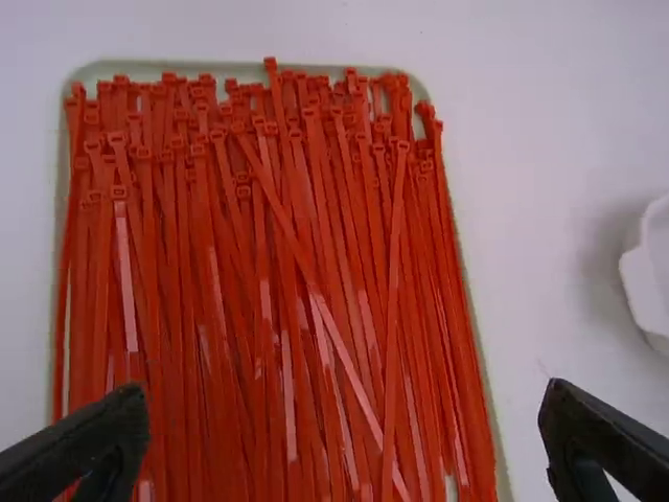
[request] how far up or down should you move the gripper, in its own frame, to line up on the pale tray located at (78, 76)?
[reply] up by 6.0 cm
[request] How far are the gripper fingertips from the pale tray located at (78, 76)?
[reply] 29.7 cm
